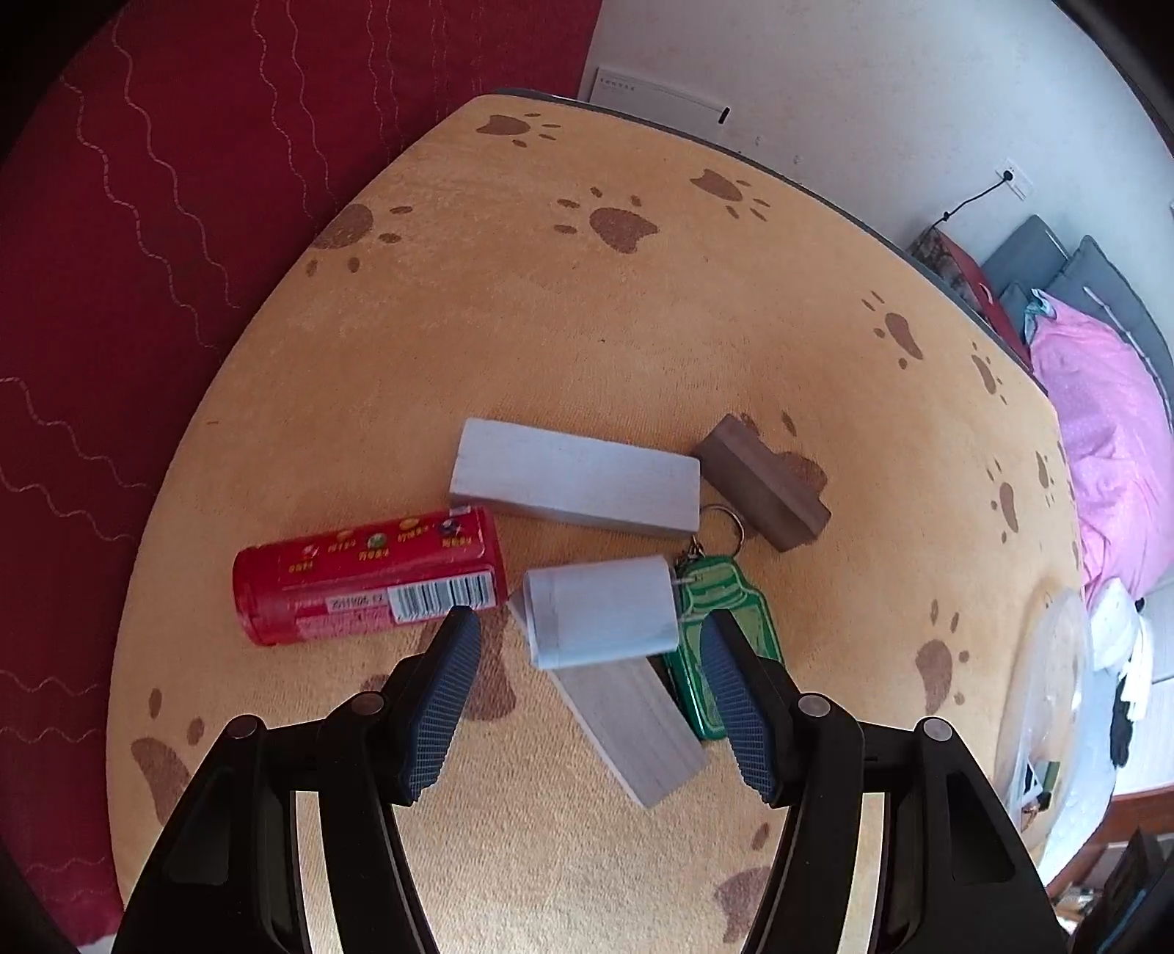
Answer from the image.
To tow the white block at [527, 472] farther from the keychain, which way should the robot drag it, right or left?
left
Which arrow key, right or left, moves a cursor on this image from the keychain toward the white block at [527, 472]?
left
